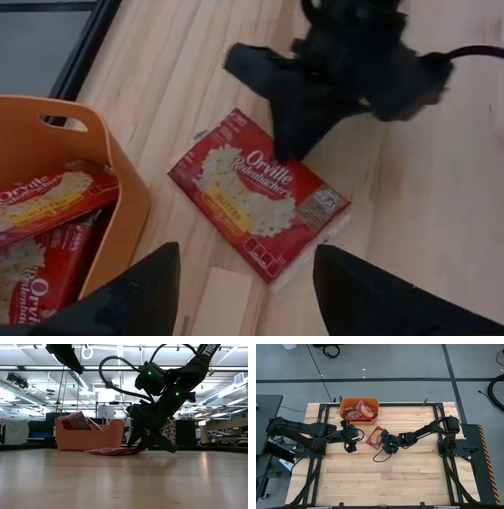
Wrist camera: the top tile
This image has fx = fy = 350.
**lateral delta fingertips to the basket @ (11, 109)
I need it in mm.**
left 212 millimeters

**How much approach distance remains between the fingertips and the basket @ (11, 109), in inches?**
9.9 inches

